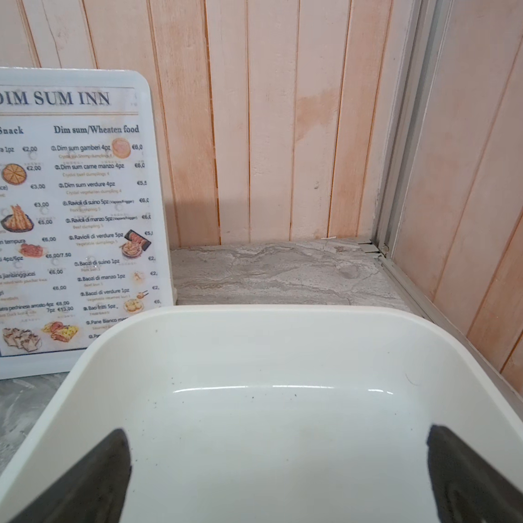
- Is the robot's tool lined up with the white tray at (289, 317), allowing 1.1 inches of error?
- no
